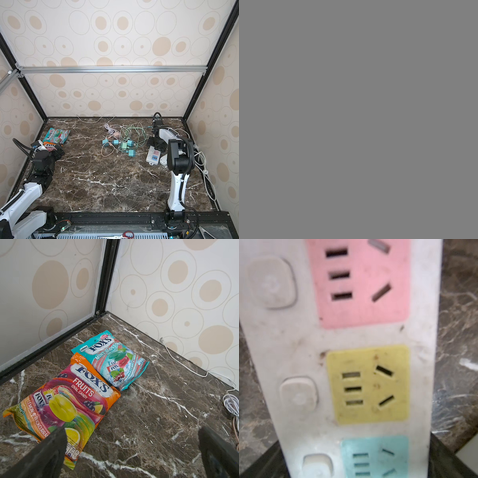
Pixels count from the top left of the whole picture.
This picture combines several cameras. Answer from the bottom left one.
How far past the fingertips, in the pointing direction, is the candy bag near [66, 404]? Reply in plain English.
Projected onto the approach axis, the distance from the fingertips to the candy bag near [66, 404] comes to 0.110m.
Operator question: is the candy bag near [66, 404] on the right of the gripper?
nope
